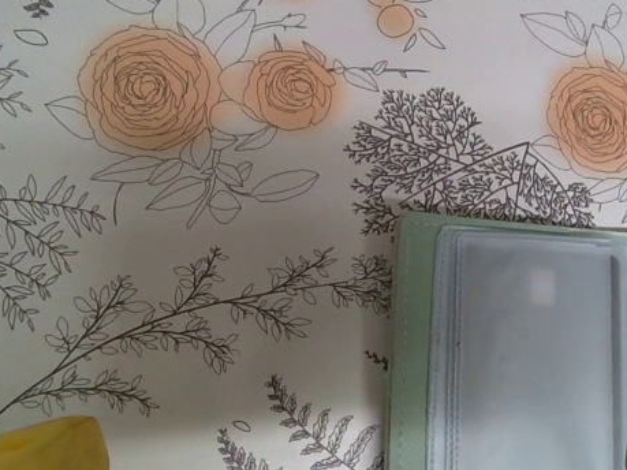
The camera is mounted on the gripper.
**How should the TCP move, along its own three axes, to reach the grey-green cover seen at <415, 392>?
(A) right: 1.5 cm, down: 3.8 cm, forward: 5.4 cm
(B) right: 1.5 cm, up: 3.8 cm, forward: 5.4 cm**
A

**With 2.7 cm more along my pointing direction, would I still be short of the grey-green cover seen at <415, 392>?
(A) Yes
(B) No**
A

